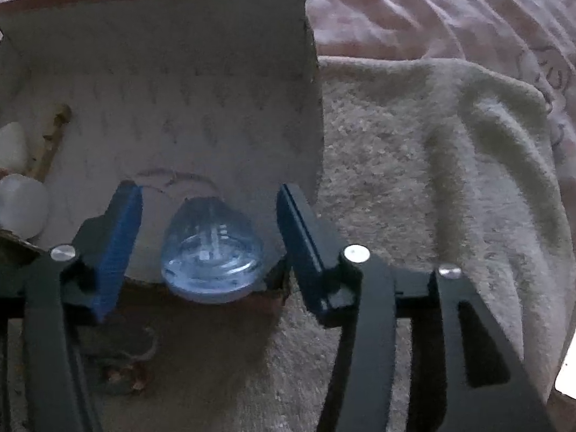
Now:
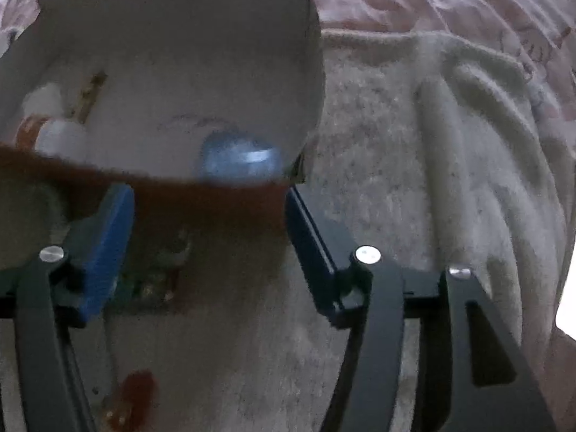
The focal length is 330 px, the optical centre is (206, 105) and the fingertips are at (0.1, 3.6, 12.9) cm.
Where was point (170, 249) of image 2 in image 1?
[138, 340]
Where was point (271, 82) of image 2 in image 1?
[261, 122]
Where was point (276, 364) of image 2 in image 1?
out of view
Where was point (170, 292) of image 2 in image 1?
[138, 382]
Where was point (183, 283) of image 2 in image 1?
[152, 374]
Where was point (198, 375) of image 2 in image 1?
out of view
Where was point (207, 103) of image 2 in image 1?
[185, 152]
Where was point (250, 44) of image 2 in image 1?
[236, 75]
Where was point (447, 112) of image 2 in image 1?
[464, 162]
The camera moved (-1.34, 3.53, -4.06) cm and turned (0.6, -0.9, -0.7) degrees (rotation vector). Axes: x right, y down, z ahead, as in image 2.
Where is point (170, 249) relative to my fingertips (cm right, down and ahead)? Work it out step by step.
Match in image 1: (138, 340)
Lens distortion: too large to triangulate
Estimated depth ≈ 17.5 cm
Right of the camera ≈ -2.0 cm
Down from the camera ≈ 8.2 cm
From the fingertips = (right, down, depth) - fingertips = (-2.0, 8.2, 17.5) - (0.1, 3.6, 12.9) = (-2.1, 4.6, 4.6) cm
Between the fingers? no
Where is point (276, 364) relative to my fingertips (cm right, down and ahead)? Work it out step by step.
Match in image 1: out of view, so can't triangulate
Estimated depth ≈ 12.8 cm
Right of the camera ≈ 3.6 cm
Down from the camera ≈ 13.3 cm
From the fingertips = (right, down, depth) - fingertips = (3.6, 13.3, 12.8) - (0.1, 3.6, 12.9) = (3.5, 9.7, -0.1) cm
Between the fingers? no
